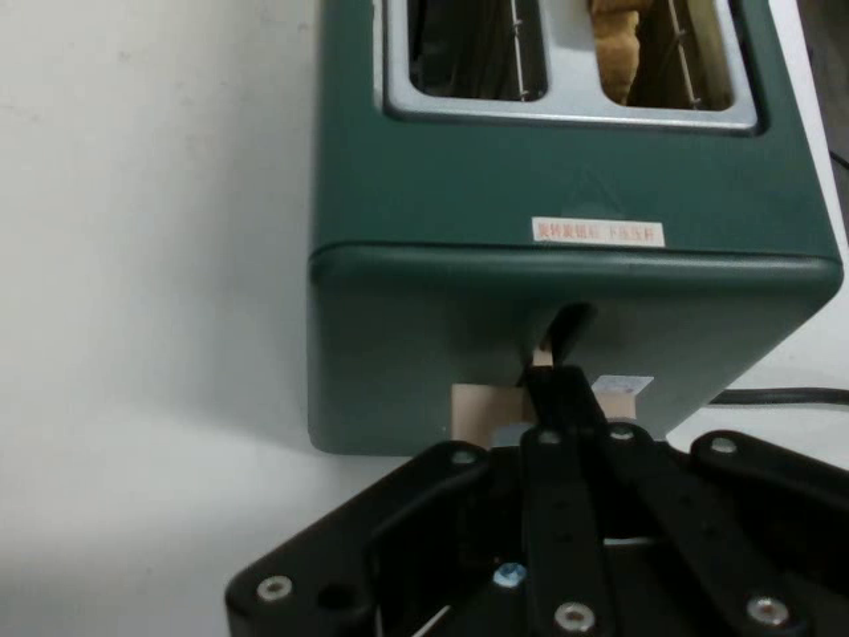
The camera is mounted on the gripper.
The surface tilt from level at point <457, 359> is 89 deg.
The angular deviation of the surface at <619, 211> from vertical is 89 deg.
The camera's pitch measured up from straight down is 26 deg.
